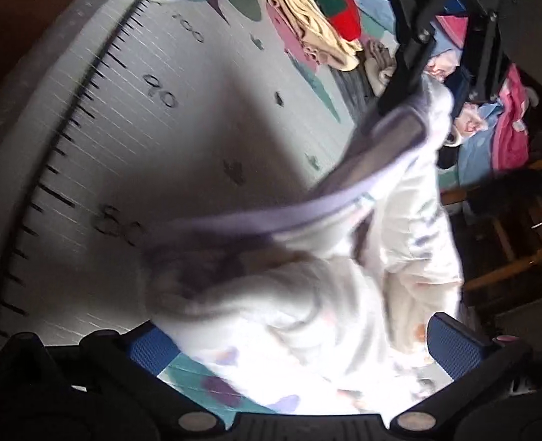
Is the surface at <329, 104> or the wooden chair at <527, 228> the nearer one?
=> The surface at <329, 104>.
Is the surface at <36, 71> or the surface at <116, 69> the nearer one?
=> The surface at <36, 71>.
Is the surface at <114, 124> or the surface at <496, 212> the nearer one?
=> The surface at <114, 124>.
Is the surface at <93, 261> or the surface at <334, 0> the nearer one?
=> The surface at <93, 261>.
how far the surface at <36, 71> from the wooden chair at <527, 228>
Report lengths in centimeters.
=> ~142 cm.
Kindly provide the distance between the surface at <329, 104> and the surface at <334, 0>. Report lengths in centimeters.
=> ~18 cm.
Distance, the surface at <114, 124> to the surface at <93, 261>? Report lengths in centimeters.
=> ~7 cm.
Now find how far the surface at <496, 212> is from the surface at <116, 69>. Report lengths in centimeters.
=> ~140 cm.
